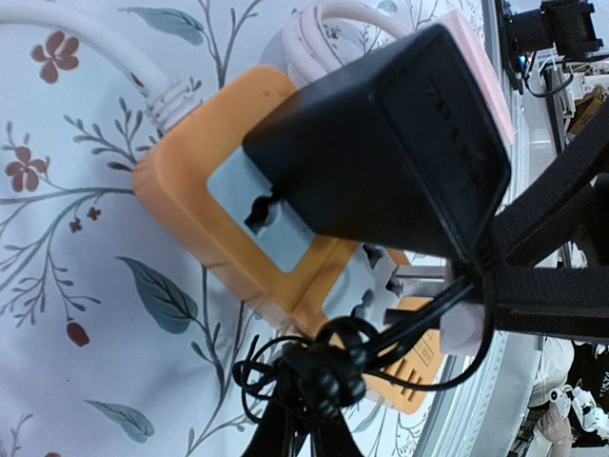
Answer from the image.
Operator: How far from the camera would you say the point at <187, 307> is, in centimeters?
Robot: Maybe 10.0 centimeters.
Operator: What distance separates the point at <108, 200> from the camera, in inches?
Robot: It's roughly 3.3 inches from the lens.
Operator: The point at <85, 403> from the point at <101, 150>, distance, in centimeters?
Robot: My estimate is 7.9 centimeters.
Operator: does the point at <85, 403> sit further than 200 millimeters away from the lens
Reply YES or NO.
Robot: NO.
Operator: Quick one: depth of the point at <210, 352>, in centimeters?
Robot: Its depth is about 10.5 centimeters.
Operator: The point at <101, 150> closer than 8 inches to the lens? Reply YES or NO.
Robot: YES.
